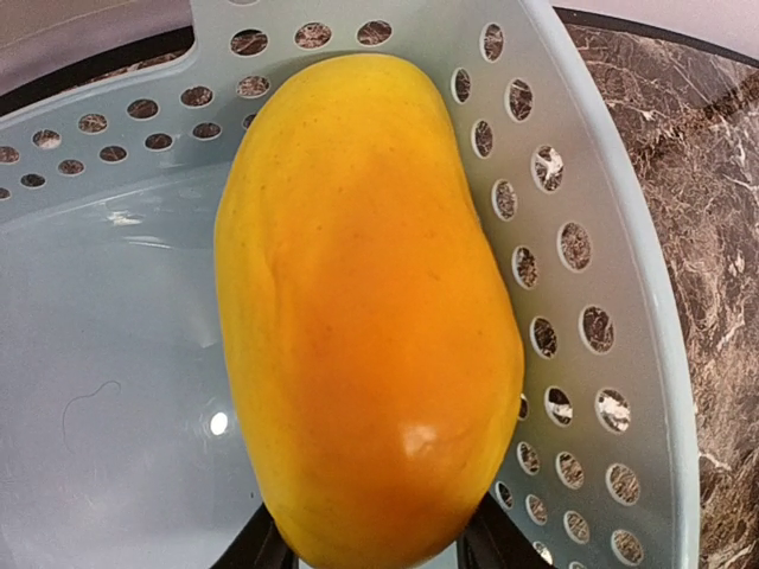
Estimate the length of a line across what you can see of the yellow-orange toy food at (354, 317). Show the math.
True size ≈ 5.3 cm
Endpoints: (226, 355), (500, 275)
Apparent size = sqrt((500 - 226)^2 + (355 - 275)^2) = 285 px
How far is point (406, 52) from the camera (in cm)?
8.9
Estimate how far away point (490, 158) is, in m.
0.082
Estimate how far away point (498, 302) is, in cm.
6.9
